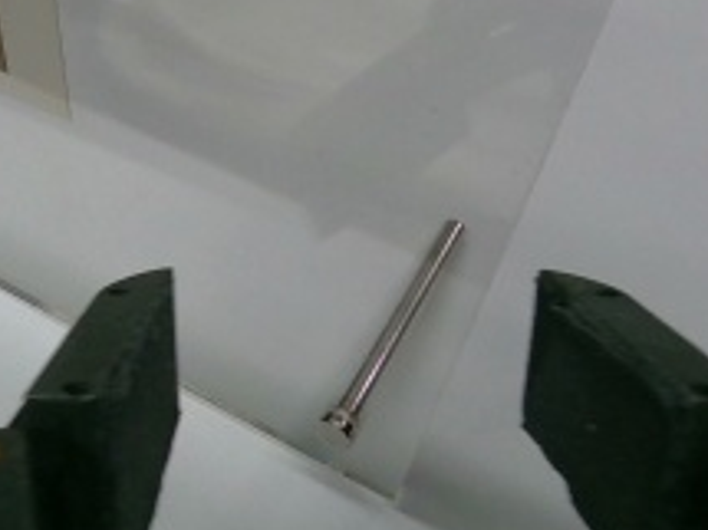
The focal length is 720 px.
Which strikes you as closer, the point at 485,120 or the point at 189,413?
the point at 189,413

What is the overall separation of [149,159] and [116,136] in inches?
0.51

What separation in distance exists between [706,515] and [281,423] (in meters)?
0.089

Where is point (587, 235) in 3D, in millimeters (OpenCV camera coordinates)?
(58, -7, 184)

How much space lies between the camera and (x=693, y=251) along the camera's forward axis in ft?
0.601

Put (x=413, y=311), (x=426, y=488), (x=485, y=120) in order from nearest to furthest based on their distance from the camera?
(x=426, y=488) < (x=413, y=311) < (x=485, y=120)

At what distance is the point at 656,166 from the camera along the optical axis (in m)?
0.200

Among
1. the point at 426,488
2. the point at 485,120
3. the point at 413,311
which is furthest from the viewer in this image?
the point at 485,120

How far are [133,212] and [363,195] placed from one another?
58mm

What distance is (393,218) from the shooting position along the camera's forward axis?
0.181 metres

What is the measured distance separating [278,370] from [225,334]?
1.5 centimetres

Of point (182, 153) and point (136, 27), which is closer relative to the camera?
point (182, 153)

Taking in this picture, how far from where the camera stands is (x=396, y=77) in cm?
21.3

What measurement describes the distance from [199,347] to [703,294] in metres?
0.118

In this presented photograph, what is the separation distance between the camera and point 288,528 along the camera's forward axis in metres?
0.132

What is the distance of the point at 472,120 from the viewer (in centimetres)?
20.5

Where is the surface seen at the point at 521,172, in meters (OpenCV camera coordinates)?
(0.044, -0.024, 0.194)

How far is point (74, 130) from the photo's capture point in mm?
189

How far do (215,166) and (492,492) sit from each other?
0.104 m

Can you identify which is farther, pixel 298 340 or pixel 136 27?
pixel 136 27

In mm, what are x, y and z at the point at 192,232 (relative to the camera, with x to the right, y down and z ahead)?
(-39, -8, 172)

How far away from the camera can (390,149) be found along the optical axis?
0.640ft

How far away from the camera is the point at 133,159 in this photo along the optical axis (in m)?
0.184
